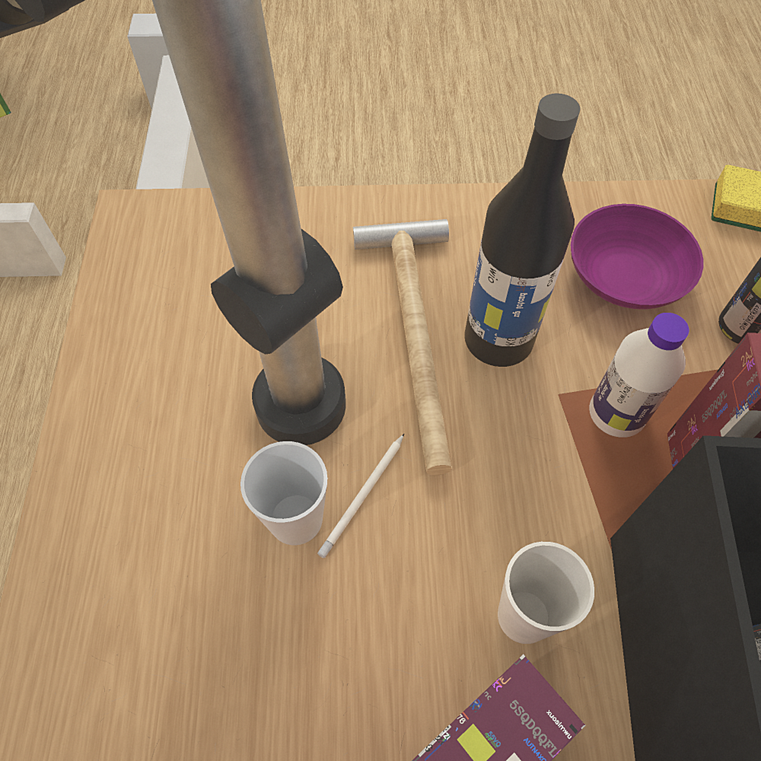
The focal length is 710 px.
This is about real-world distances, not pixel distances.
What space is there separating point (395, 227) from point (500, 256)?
232 mm

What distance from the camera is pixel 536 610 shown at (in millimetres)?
625

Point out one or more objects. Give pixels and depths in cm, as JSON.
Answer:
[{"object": "bowl", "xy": [635, 256], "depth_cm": 82.8}, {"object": "bottle", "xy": [523, 243], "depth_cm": 59.2}]

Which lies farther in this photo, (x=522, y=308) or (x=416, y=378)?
(x=416, y=378)

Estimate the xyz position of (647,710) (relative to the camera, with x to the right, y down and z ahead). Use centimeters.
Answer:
(20.6, 25.5, 54.9)

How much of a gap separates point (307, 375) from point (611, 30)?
7.249ft

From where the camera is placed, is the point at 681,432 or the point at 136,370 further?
the point at 136,370

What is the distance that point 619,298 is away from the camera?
750 mm

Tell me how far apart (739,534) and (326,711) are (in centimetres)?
38.2

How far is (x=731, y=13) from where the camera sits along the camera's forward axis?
2.380 m

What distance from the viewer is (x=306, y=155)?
6.689 feet

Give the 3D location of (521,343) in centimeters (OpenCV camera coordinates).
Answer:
(14.4, -3.8, 72.2)

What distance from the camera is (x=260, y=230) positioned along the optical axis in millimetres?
467

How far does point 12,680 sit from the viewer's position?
0.600 metres

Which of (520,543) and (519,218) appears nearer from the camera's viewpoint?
(519,218)

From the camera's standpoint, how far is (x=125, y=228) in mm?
854

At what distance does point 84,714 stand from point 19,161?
1871mm

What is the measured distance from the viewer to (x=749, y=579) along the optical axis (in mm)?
639
